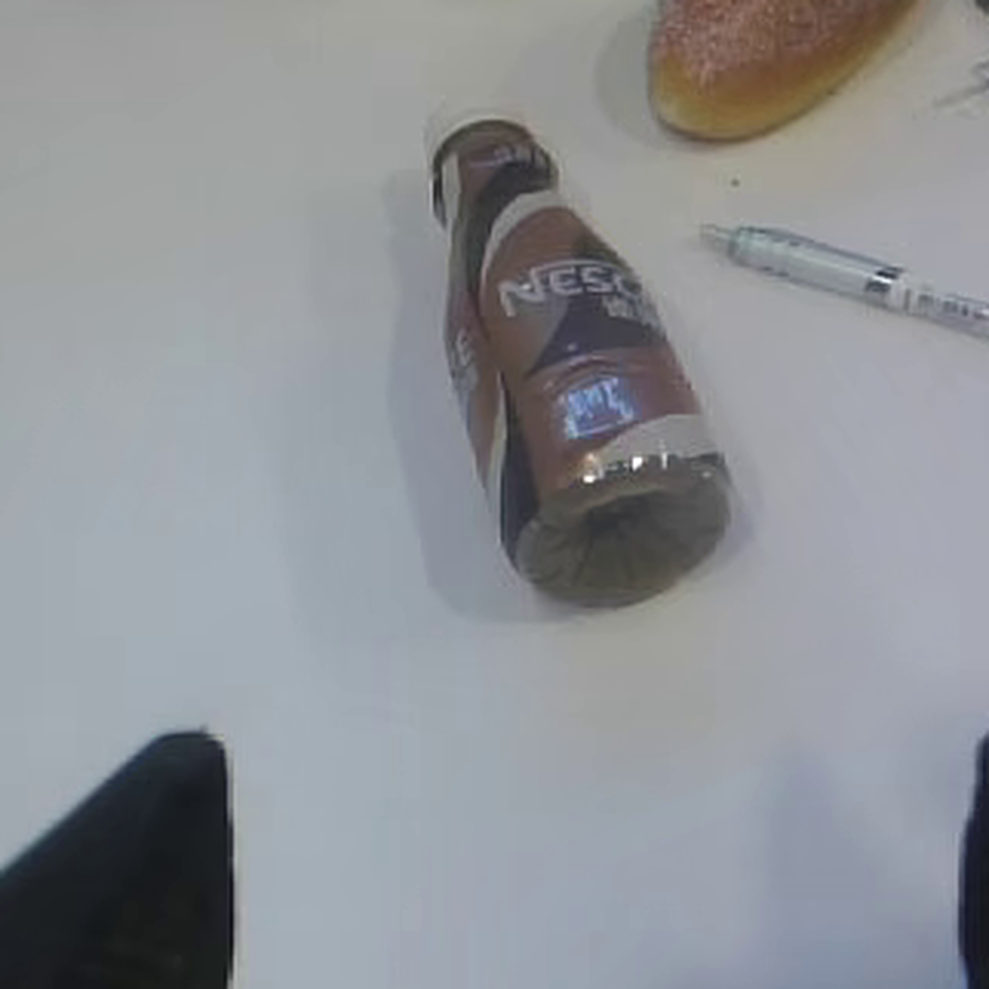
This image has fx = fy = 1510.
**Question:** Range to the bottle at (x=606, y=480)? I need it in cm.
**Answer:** 34.7 cm

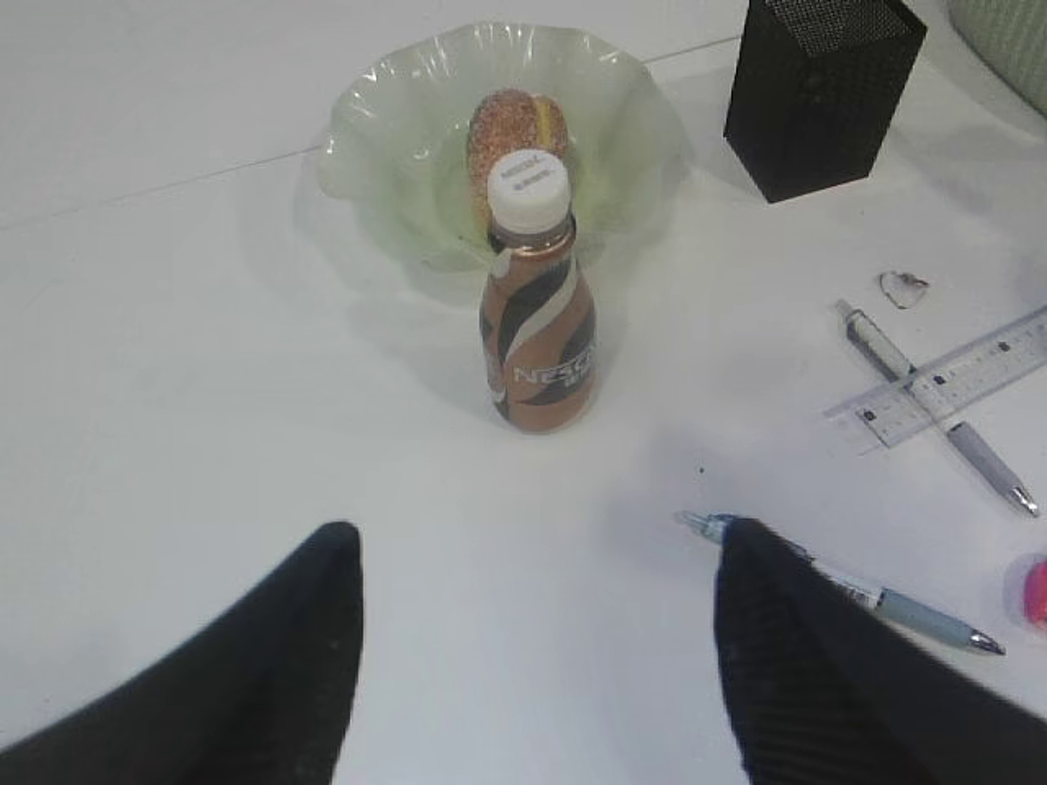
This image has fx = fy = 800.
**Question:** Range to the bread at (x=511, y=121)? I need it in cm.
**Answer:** 47.5 cm

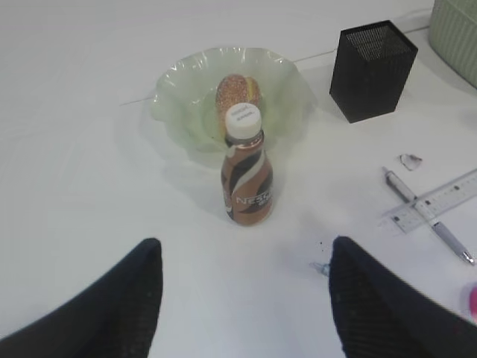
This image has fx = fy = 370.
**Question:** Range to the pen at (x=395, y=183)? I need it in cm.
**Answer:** 45.9 cm

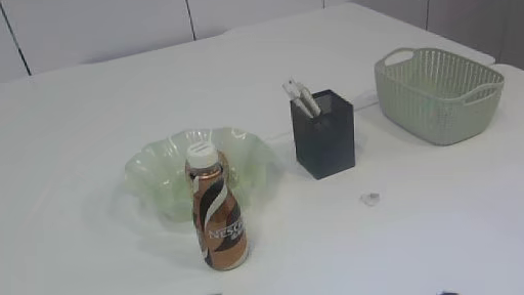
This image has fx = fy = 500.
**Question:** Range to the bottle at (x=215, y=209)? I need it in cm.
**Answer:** 57.6 cm

